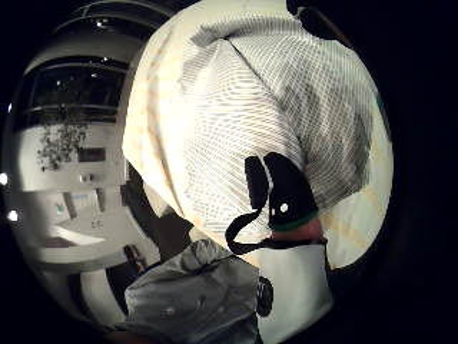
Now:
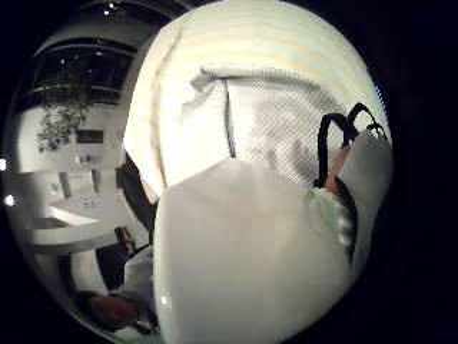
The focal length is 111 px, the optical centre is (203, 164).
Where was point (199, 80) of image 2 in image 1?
[200, 39]
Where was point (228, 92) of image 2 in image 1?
[232, 47]
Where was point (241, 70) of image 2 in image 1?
[240, 25]
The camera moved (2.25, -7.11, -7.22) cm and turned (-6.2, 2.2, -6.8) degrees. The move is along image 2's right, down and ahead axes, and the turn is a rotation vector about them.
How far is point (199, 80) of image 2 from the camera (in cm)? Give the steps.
In image 1: (200, 39)
Lens distortion: too large to triangulate
Depth ≈ 17.5 cm
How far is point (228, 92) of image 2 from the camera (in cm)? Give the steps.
In image 1: (232, 47)
Lens distortion: too large to triangulate
Depth ≈ 17.7 cm
